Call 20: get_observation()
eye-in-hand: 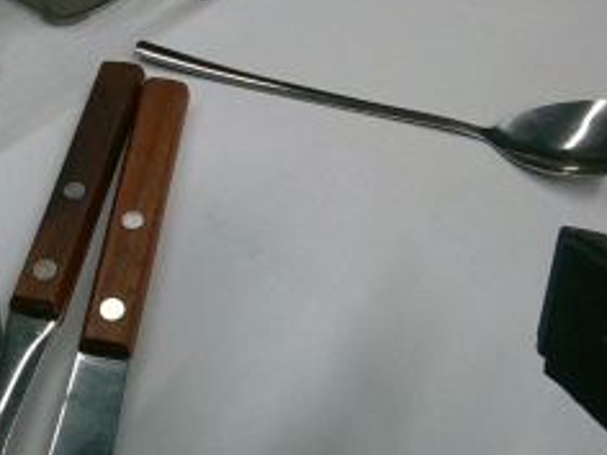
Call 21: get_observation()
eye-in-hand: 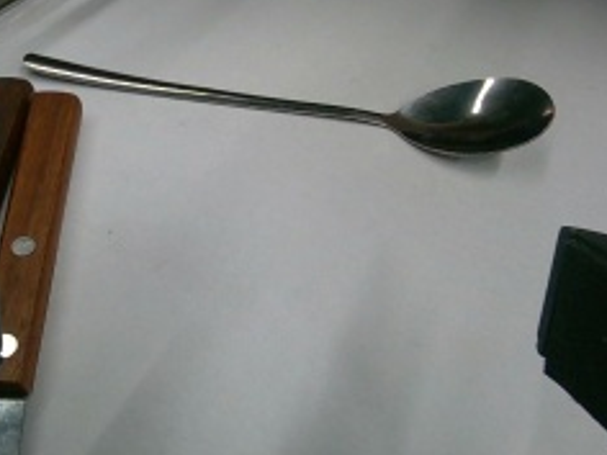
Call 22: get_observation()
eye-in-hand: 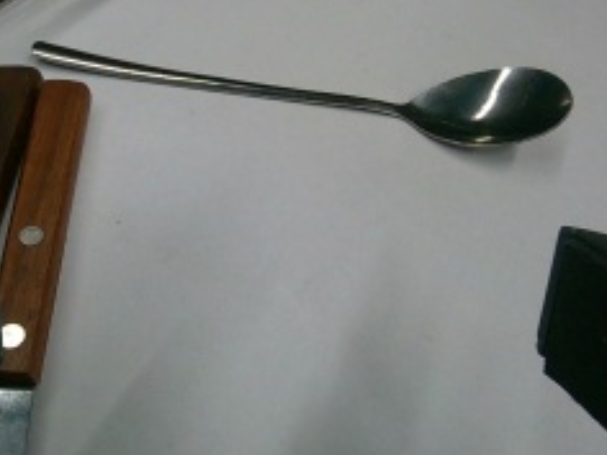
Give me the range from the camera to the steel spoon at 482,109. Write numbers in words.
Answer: twenty centimetres
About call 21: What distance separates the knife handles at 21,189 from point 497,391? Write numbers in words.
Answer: fourteen centimetres
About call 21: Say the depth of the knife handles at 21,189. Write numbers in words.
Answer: fifteen centimetres
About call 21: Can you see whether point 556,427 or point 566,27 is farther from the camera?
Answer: point 566,27
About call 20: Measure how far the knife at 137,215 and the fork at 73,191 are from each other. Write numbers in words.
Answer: two centimetres
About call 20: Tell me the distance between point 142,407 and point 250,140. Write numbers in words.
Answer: ten centimetres
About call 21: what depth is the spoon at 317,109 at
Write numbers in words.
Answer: twenty-one centimetres
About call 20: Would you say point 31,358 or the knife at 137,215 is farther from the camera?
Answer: the knife at 137,215
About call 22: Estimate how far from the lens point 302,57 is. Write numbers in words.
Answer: twenty-two centimetres
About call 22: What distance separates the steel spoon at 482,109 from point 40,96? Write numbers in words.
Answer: fifteen centimetres
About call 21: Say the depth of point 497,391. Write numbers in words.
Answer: fifteen centimetres
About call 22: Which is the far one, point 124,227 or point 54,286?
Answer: point 124,227
